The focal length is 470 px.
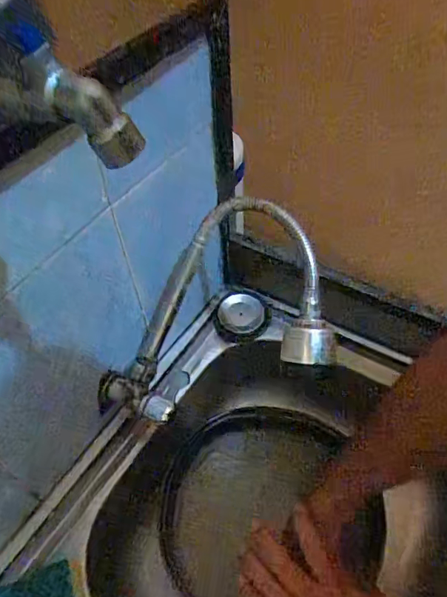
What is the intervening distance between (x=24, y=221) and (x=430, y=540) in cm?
48.5

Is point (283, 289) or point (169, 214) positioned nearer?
point (169, 214)

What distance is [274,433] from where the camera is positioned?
1.840ft

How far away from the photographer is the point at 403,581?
18.00 inches

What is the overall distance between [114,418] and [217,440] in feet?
0.426

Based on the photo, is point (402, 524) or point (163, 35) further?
point (402, 524)

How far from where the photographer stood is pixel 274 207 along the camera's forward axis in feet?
1.449

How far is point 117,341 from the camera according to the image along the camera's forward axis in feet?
1.637

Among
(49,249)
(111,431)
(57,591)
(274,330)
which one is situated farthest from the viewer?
(274,330)

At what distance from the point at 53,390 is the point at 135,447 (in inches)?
5.71

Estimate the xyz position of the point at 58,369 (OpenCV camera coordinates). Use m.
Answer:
(-0.157, 0.068, 0.441)

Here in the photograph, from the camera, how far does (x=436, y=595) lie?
0.442 metres

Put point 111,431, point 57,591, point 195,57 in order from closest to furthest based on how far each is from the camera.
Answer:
point 195,57, point 57,591, point 111,431

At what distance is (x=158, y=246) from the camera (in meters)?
0.577

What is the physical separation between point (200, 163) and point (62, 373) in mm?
271

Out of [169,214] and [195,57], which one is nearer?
[195,57]

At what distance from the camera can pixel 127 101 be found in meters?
0.445

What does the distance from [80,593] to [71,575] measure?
1.9cm

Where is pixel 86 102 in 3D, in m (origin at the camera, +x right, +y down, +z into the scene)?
(-0.042, -0.059, 0.141)

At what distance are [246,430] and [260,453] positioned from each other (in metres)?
0.031

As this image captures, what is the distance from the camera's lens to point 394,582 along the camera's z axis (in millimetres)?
460

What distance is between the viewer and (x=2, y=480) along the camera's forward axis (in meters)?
0.427

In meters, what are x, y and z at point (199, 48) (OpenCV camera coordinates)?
(-0.020, -0.211, 0.392)
